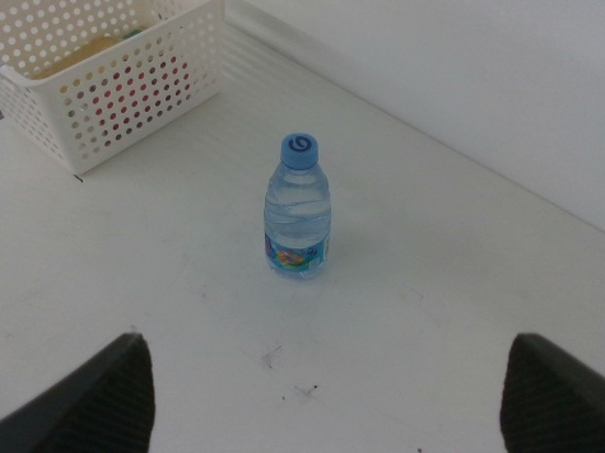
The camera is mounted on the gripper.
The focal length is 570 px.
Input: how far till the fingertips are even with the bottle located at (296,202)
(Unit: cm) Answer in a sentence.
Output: The forward distance from the fingertips along the gripper's pointing direction to the bottle located at (296,202) is 37.6 centimeters.
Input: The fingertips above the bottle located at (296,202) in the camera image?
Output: No.
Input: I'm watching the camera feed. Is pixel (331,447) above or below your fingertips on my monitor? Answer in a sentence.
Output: Pixel (331,447) appears below the fingertips in the picture.
